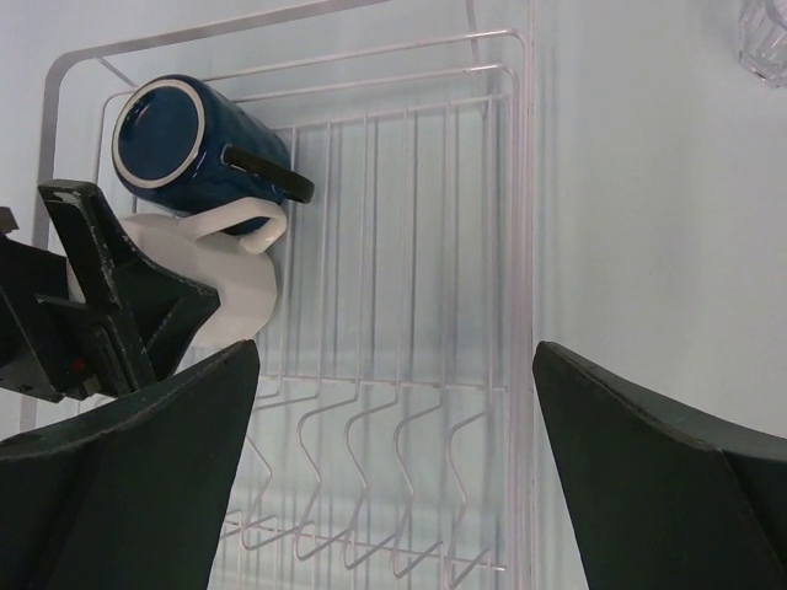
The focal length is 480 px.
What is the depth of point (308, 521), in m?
0.357
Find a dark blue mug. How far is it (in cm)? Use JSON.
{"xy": [189, 153], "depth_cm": 28.2}
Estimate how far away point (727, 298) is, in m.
0.288
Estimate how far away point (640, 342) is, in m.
0.300
